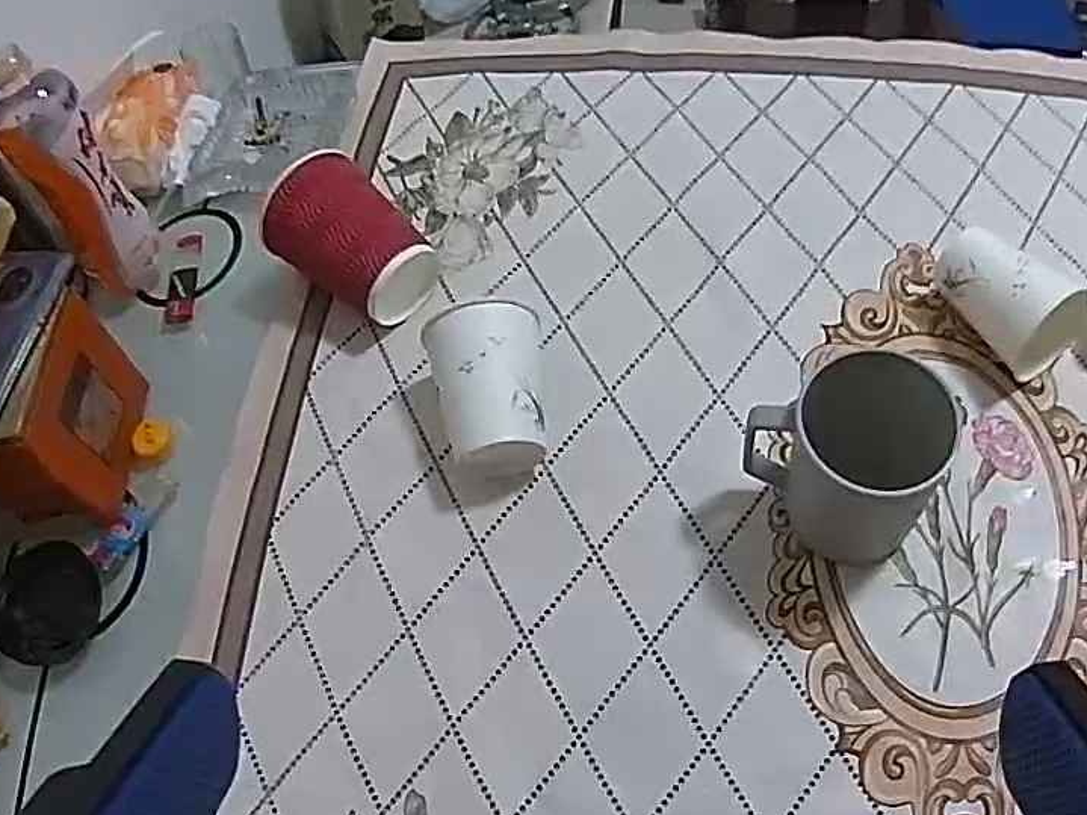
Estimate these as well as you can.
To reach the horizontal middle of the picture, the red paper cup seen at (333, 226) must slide right.
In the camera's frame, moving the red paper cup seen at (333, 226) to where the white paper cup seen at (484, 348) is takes 108 mm to the right, 83 mm down and 51 mm back.
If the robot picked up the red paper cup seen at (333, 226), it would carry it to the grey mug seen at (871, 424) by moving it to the right in the frame.
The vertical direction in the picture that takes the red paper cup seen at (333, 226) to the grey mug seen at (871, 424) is down.
